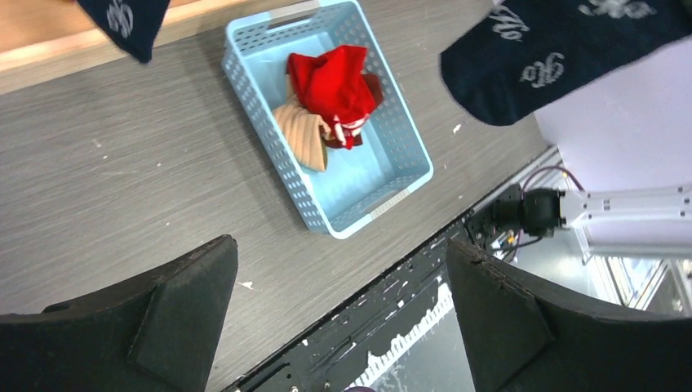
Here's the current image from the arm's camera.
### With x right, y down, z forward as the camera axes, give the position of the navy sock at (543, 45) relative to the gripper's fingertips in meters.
(0.118, -0.107, 0.054)

